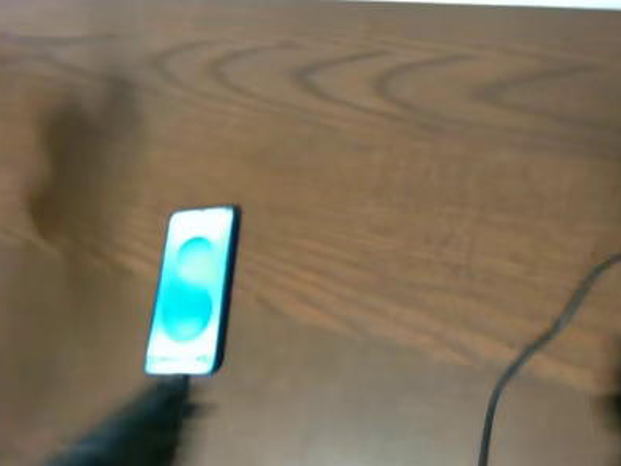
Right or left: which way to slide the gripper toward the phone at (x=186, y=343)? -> Looks like left.
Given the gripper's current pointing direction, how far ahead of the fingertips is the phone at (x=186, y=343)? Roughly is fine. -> Looks like 30 cm.
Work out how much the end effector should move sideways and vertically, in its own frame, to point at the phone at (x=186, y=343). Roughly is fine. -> You'd move 18 cm to the left and 22 cm down.
